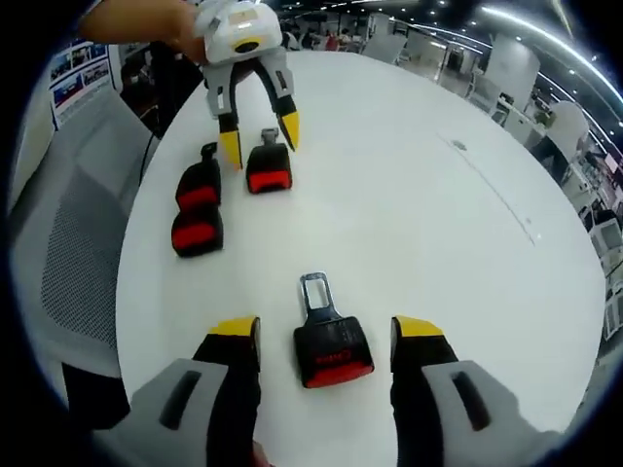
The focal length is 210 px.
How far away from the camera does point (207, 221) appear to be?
0.172 metres

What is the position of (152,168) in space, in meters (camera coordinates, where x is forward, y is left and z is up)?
(0.277, 0.305, 0.120)

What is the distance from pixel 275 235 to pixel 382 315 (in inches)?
5.00

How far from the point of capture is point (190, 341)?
0.134m

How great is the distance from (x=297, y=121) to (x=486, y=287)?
1.002ft

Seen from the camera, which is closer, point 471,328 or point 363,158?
point 471,328

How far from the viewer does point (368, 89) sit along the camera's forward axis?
19.41 inches

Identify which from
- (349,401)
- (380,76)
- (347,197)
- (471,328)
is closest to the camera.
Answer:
(349,401)

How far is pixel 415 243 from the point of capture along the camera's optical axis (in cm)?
21.0

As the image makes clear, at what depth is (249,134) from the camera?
1.076 feet

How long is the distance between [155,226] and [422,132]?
516mm

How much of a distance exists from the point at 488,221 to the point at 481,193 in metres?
0.077

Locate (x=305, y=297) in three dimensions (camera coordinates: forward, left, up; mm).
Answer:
(166, 10, -53)

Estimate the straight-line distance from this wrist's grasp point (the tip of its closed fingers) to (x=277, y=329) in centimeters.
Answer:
4.6

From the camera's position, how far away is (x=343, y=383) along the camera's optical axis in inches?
4.95

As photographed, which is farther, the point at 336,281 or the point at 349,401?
the point at 336,281

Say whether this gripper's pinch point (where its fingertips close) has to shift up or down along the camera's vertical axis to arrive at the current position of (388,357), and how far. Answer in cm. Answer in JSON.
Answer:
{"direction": "down", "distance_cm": 3.9}

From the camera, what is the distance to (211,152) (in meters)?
0.283

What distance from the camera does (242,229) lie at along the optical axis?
0.209 m

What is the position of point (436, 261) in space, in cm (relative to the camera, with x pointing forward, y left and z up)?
(19.8, -13.0, -3.0)

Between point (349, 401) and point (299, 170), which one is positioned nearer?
point (349, 401)

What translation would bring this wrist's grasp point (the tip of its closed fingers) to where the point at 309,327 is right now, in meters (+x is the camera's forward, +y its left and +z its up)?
(0.011, 0.010, -0.005)

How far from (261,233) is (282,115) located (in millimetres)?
143

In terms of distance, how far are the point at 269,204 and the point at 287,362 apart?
16.6 cm

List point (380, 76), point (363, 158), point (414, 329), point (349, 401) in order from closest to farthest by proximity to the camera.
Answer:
1. point (414, 329)
2. point (349, 401)
3. point (363, 158)
4. point (380, 76)

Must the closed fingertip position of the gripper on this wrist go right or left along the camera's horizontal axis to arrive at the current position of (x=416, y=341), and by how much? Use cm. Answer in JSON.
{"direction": "right", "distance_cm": 3.9}

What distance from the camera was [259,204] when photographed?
0.231m
